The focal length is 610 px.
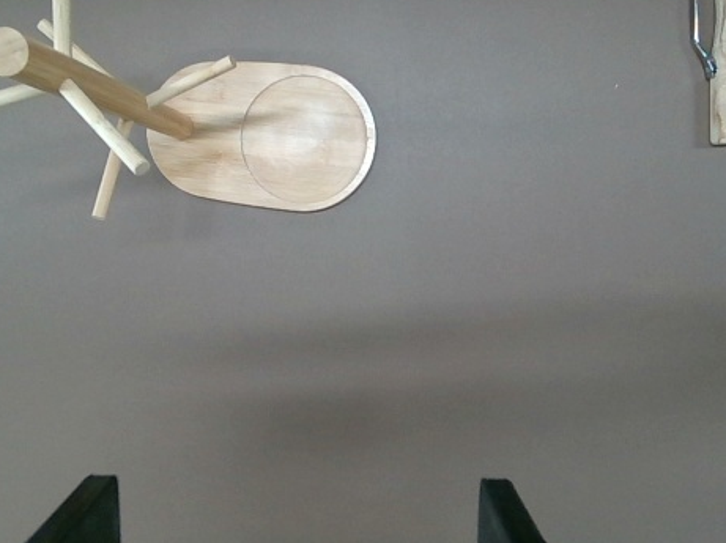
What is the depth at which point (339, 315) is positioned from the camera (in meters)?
0.596

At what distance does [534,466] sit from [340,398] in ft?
0.663

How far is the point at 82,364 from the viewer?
0.604m

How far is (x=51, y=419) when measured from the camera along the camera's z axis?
0.610 m

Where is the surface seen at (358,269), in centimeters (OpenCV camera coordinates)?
(-0.5, -0.2, 59.2)

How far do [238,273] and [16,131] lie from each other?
0.259 meters

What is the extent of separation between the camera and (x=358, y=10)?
566 mm

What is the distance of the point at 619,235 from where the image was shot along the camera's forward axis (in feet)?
1.923

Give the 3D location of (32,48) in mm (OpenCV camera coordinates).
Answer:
(-167, -113, 297)

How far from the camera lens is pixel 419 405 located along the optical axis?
604 millimetres

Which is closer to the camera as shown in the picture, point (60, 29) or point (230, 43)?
point (60, 29)

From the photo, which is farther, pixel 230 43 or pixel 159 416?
pixel 159 416

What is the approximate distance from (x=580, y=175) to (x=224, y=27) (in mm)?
365

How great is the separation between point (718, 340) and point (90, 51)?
665 mm

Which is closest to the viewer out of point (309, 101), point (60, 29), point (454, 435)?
point (60, 29)

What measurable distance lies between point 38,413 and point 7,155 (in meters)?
0.262

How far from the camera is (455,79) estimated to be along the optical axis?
57.3 centimetres

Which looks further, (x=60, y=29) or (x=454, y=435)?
(x=454, y=435)

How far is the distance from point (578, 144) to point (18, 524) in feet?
2.236

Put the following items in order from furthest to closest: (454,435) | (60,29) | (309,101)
1. (454,435)
2. (309,101)
3. (60,29)

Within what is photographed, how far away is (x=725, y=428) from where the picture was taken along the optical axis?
1.980ft

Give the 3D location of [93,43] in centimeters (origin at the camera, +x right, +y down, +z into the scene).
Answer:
(-25.9, -22.0, 57.1)

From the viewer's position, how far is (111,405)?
0.608 meters
